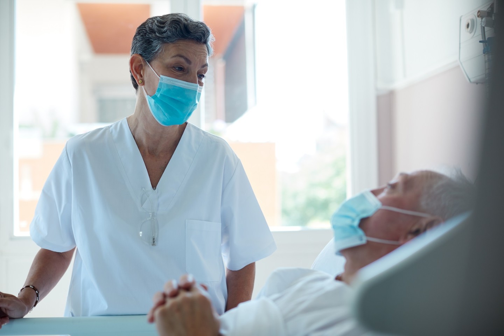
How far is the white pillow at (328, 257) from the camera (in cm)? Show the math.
Endpoints: (333, 238), (311, 268)
Actual span: about 11.3 cm
Span in pixels = sqrt((333 - 311)^2 + (268 - 238)^2) = 37 px
Focal length: about 430 px
Depth = focal length * actual span / span in pixels = 430 * 11.3 / 37 = 131.3 cm
